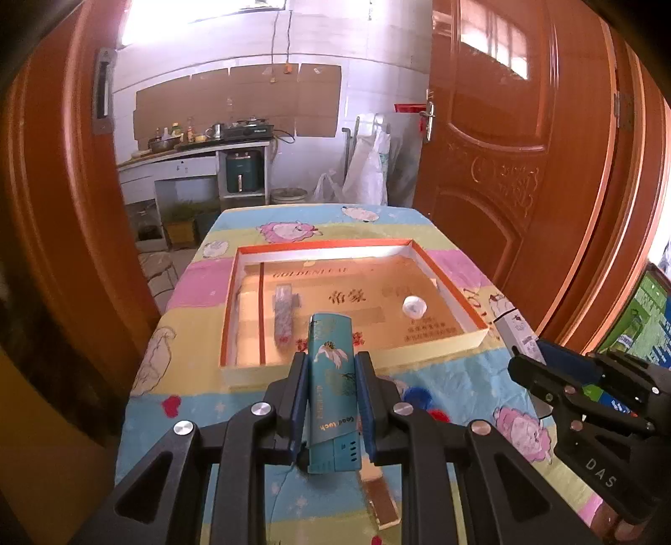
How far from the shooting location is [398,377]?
0.251 meters

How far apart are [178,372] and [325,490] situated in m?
0.187

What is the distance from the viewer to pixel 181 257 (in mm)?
1620

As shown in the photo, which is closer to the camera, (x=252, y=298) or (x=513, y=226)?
(x=252, y=298)

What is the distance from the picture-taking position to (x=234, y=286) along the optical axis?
32.3 cm

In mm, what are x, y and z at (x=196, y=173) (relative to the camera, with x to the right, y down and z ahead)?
(-900, -791, 1394)

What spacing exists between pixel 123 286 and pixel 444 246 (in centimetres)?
56.4

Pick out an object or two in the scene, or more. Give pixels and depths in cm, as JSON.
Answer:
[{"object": "teal flower-print lighter", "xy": [334, 386], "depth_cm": 11.4}, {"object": "white cap", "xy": [414, 305], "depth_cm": 32.0}, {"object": "floral lighter", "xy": [283, 312], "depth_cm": 28.4}, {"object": "blue cap", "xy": [417, 395], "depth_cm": 22.4}, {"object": "gold lighter", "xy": [382, 501], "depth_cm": 14.0}, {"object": "shallow orange-rimmed box", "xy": [445, 344], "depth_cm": 25.7}]

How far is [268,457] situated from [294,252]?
1.181 ft

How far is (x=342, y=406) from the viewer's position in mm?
109

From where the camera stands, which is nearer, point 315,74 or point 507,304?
point 507,304

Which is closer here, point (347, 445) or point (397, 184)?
point (347, 445)

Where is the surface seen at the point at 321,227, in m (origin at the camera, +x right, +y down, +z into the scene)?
(-0.026, -0.139, 0.535)

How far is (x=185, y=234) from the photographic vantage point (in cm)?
164.4

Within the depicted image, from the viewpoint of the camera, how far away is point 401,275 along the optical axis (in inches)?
15.31

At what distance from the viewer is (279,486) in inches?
6.22

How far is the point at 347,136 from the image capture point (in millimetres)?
1848

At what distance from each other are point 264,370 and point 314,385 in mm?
121
